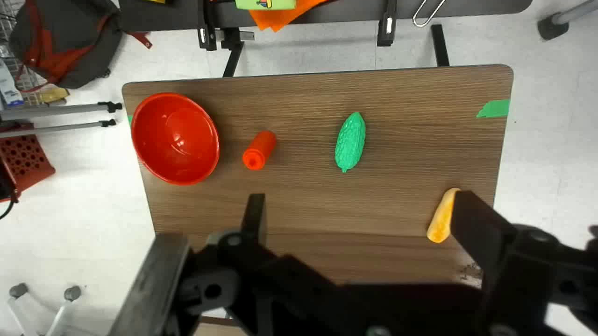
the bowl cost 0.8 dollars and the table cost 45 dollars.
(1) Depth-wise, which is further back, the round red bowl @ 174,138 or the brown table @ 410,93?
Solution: the round red bowl
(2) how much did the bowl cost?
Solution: 0.8 dollars
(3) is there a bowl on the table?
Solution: yes, there's a bowl on the table.
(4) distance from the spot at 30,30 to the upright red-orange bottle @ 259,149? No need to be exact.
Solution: approx. 1.22m
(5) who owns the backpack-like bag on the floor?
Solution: can't tell from the photo
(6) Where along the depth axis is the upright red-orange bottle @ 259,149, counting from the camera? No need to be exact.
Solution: approx. 0.52m
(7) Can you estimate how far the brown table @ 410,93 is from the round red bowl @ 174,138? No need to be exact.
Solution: approx. 0.41m
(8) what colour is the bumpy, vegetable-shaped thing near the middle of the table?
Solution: green
